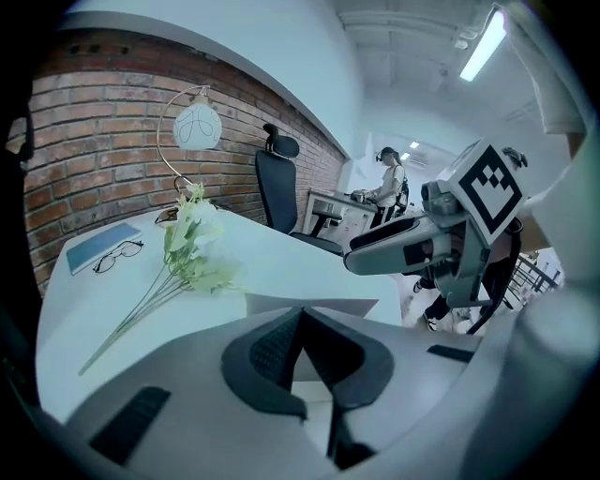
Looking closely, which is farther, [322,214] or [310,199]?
[310,199]

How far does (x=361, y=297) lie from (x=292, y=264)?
0.497ft

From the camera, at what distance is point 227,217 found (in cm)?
46.8

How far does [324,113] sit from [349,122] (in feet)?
3.10

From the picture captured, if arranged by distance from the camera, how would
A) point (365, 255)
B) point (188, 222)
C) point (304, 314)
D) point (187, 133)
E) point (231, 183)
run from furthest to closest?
point (231, 183), point (187, 133), point (188, 222), point (365, 255), point (304, 314)

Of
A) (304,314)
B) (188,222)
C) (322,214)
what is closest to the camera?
(304,314)

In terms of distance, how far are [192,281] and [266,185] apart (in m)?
0.60

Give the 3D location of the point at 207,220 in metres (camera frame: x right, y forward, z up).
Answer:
(-0.142, 0.193, 0.031)

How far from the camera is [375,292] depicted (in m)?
0.26

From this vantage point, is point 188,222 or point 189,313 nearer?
point 189,313

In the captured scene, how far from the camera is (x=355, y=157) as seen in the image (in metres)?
2.38

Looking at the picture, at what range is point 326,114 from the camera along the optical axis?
1.05 meters

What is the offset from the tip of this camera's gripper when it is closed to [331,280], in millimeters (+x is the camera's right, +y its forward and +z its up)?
(52, 165, -26)

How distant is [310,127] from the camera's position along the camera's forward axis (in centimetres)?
114.3

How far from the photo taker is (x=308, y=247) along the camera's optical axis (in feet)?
1.25

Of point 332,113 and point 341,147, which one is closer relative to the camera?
point 332,113

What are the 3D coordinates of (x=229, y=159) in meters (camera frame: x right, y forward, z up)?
(-0.380, 0.649, 0.432)

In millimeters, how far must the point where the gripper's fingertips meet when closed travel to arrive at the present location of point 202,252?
147

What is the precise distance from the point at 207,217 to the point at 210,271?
8.6cm

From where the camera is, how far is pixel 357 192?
5.578 ft

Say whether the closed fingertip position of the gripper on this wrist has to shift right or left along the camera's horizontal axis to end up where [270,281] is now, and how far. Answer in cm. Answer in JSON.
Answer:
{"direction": "left", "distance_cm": 6.2}

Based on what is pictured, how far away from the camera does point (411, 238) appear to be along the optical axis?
0.355 ft

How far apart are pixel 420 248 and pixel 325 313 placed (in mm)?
100

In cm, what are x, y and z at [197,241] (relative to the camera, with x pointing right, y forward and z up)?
(-13.2, 15.8, 0.0)

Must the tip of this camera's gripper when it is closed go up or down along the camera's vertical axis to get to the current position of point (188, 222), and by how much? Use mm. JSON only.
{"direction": "up", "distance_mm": 80}

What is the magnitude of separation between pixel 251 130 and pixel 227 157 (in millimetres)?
228

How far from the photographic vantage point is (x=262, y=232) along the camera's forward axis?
1.351 ft
